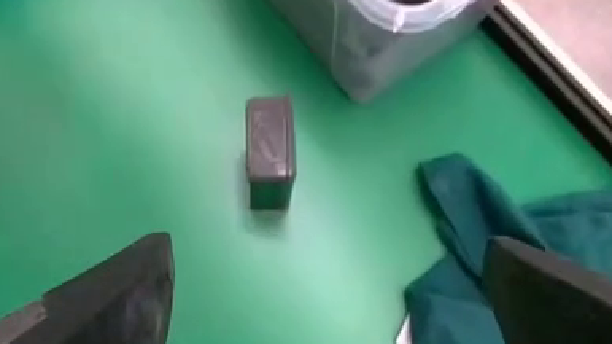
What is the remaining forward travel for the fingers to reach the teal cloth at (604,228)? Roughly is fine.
0.23 meters or so.
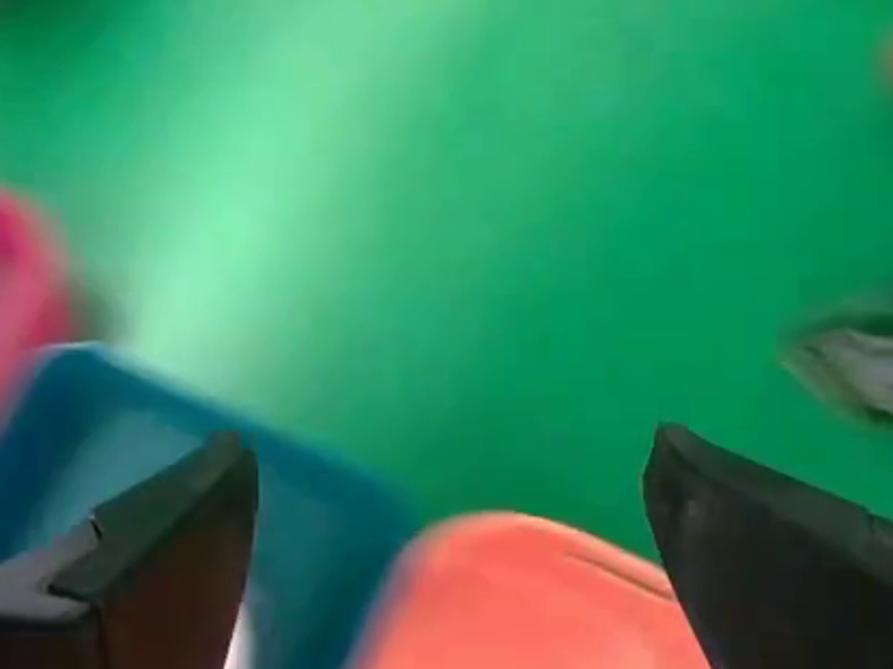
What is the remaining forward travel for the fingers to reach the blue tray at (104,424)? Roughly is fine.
0.14 meters or so.
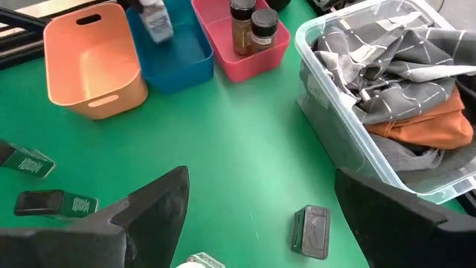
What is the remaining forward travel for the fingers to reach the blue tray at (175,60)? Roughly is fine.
0.42 meters or so.
